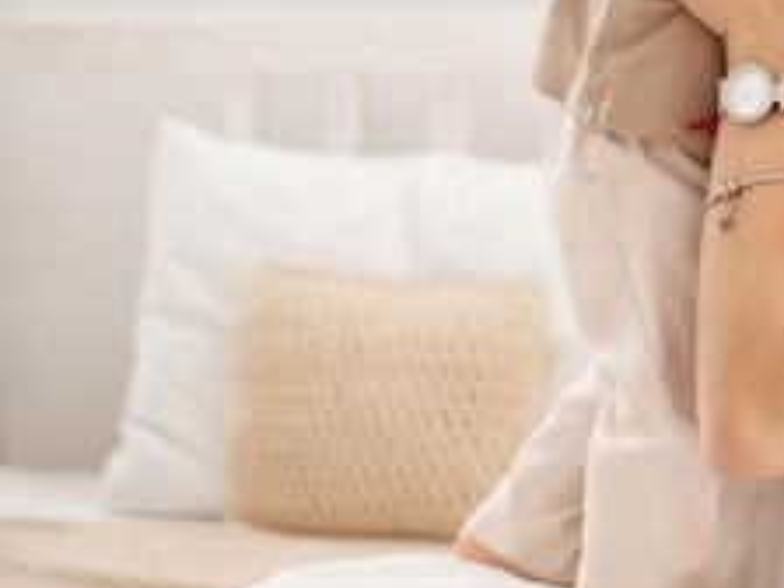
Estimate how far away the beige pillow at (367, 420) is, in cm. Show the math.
Edge pixels: (229, 403), (543, 403)
Real size ≈ 33.3 cm
Size in pixels = 543 - 229 = 314 px
Focal length ≈ 2440 px
Distance from the camera = focal length · real size / size in pixels = 2440 · 33.3 / 314 = 258.8 cm
